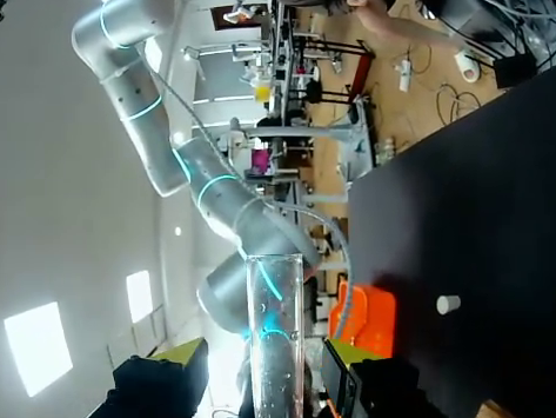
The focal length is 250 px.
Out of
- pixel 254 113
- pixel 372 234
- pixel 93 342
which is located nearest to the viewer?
pixel 372 234

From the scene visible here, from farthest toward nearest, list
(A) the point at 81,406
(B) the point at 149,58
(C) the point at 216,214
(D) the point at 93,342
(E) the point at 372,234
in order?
(B) the point at 149,58 > (D) the point at 93,342 > (A) the point at 81,406 > (E) the point at 372,234 > (C) the point at 216,214

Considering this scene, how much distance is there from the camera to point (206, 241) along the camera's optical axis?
16.806 ft

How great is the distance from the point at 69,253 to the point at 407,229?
2339 mm

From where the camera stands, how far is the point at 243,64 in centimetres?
555.1

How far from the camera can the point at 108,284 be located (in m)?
2.104

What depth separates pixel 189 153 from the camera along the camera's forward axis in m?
0.548

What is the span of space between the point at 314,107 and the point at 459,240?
14.385ft

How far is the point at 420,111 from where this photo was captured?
4.297 ft

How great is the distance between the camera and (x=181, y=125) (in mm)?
4651

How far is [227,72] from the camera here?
5.613 meters

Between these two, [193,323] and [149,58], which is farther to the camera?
[193,323]

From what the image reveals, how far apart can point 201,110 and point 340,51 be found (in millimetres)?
4577

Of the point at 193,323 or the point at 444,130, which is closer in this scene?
the point at 444,130

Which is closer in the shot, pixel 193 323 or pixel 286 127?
pixel 286 127

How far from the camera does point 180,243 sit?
4.378 m

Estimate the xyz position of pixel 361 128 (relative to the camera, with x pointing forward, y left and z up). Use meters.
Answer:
(2.057, -0.735, 0.725)

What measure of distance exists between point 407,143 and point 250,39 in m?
4.995

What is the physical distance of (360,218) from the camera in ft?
1.921

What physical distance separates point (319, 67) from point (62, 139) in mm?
3691

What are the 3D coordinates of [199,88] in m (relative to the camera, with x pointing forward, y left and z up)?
(5.566, 1.896, 3.091)

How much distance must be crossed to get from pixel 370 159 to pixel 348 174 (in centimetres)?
48.4

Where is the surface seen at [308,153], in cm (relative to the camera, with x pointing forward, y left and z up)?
(489.9, -61.1, 111.2)
